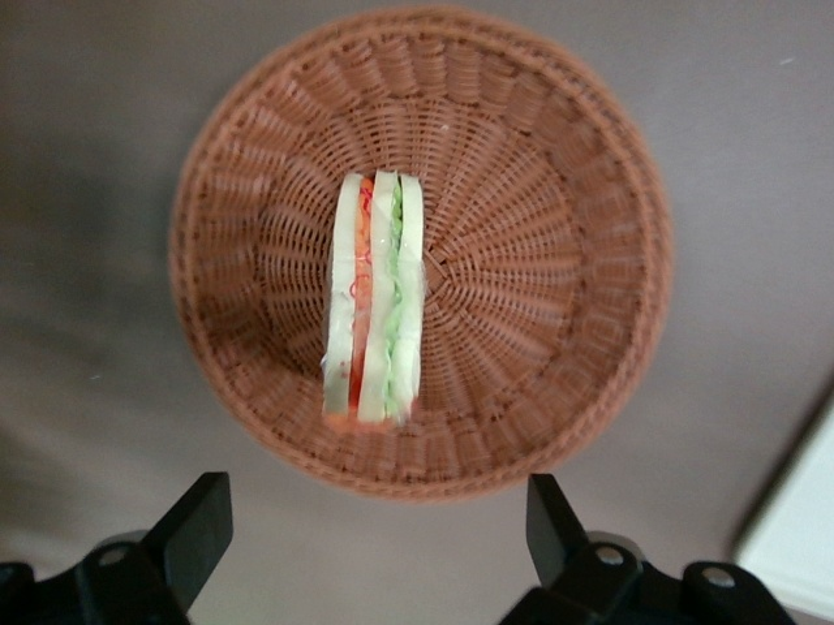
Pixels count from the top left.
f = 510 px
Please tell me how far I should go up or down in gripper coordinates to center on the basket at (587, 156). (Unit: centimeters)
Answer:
Shift 12.3 centimeters up.
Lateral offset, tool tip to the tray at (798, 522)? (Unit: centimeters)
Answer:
It comes to 30.5 centimeters right.
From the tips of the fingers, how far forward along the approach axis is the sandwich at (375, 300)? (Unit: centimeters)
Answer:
10.6 centimeters in the pointing direction.
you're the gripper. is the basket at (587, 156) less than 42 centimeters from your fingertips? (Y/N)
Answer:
Y
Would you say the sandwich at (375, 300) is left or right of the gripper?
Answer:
Left.
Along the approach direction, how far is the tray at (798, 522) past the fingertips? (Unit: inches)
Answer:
The tray at (798, 522) is 8.0 inches ahead.
